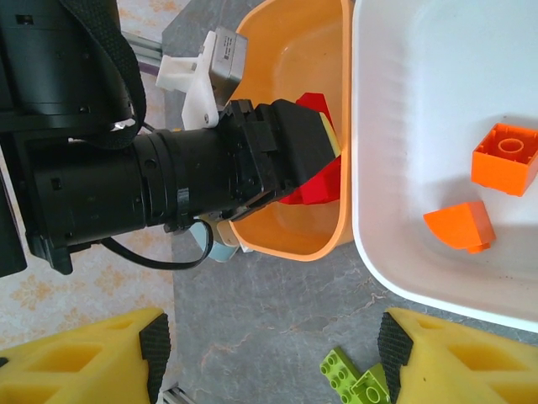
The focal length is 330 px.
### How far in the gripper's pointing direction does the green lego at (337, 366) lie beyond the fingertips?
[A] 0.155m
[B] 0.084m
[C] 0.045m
[A] 0.155m

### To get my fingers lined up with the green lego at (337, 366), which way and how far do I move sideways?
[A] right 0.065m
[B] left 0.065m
[A] right 0.065m

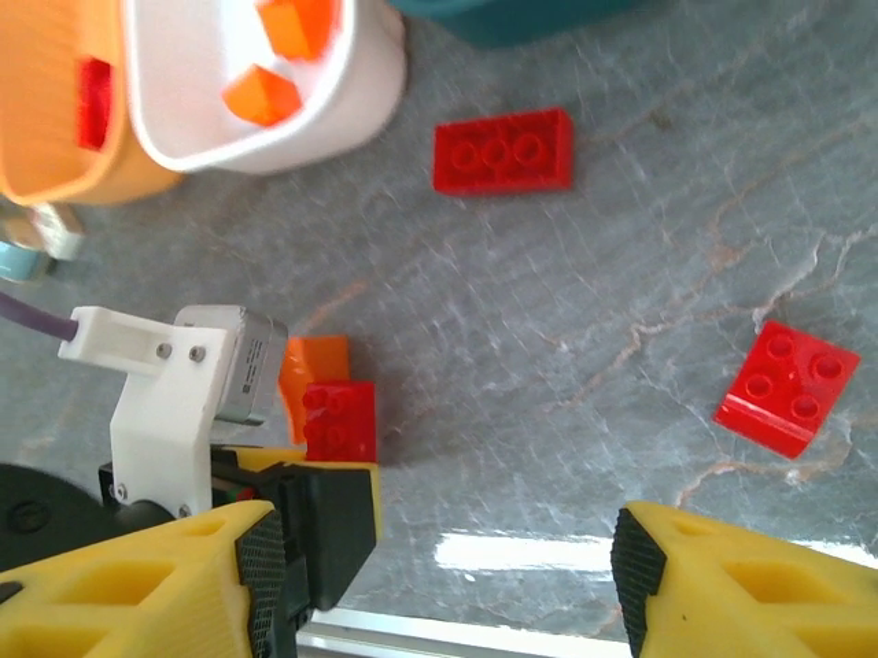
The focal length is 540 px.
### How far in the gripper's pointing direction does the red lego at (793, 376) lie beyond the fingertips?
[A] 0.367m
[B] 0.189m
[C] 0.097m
[C] 0.097m

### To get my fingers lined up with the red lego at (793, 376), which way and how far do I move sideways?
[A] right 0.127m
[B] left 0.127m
[A] right 0.127m

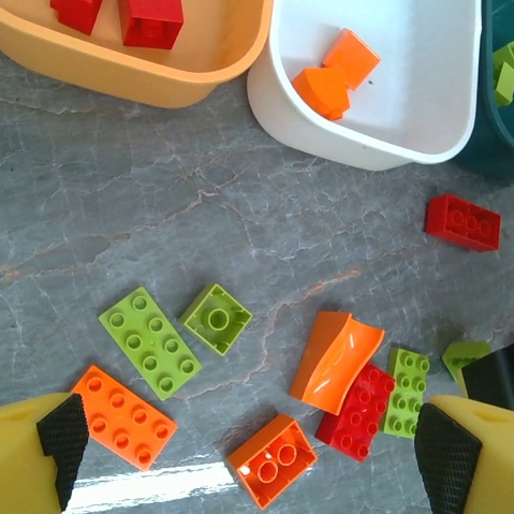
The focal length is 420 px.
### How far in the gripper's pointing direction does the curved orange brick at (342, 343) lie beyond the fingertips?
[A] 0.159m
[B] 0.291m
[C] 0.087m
[A] 0.159m

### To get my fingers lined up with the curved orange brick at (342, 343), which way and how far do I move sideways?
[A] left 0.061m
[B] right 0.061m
[B] right 0.061m

